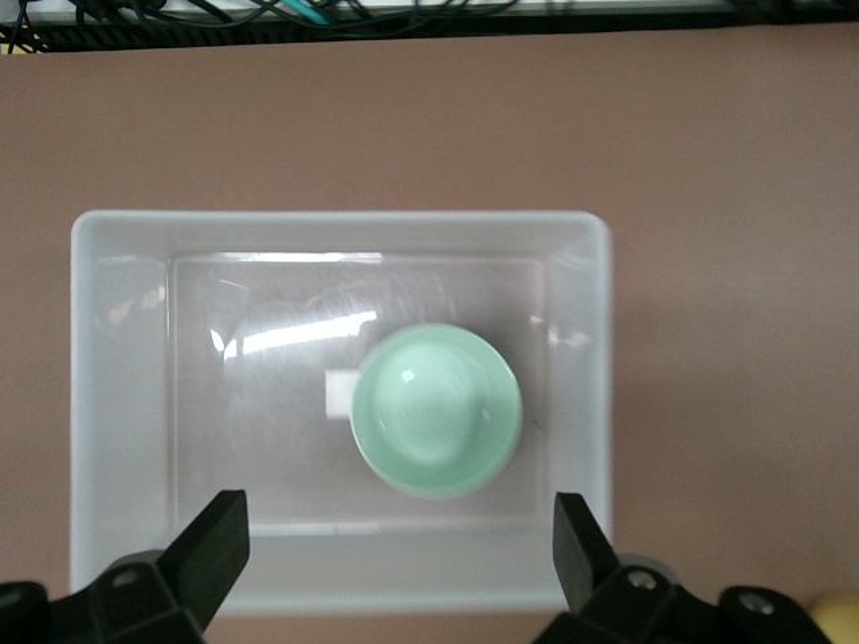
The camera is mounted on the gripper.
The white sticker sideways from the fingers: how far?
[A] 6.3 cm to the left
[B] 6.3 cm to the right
A
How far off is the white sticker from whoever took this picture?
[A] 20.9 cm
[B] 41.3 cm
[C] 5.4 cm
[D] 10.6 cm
B
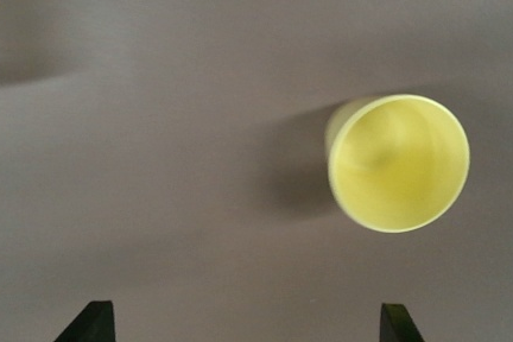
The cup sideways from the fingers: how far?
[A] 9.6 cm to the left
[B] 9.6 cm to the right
B
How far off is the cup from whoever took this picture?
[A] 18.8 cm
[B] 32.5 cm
B
